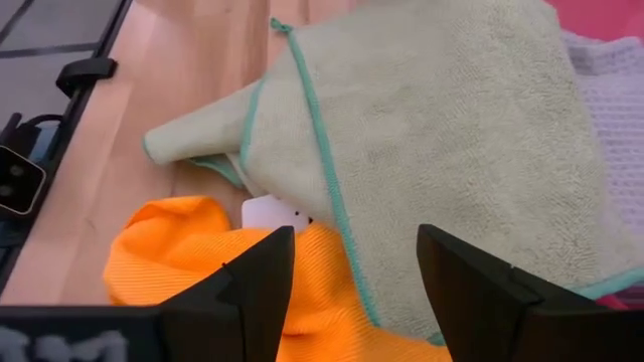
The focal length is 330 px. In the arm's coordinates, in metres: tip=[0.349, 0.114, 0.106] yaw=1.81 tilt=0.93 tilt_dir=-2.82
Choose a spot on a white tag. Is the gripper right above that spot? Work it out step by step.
White tag: pixel (270, 213)
Spot straight below the gripper: (358, 277)
Offset right in the image: about -0.056 m
Offset up in the image: about 0.056 m
Image right, in the arm's axes = (cos(yaw), sin(yaw)) = (cos(1.81), sin(1.81)) = (-0.237, 0.972)
Image up, in the arm's axes = (-sin(yaw), cos(yaw)) = (-0.972, -0.237)
Move = offset right * image right + offset up * image up = -0.056 * (-0.237, 0.972) + 0.056 * (-0.972, -0.237) = (-0.041, -0.068) m
New position = tip + move = (0.349, 0.114) + (-0.041, -0.068) = (0.308, 0.046) m
Length of the move = sqrt((-0.041)^2 + (-0.068)^2) = 0.079 m
Lined up (within 0.02 m)? 0.079 >= 0.02, so no
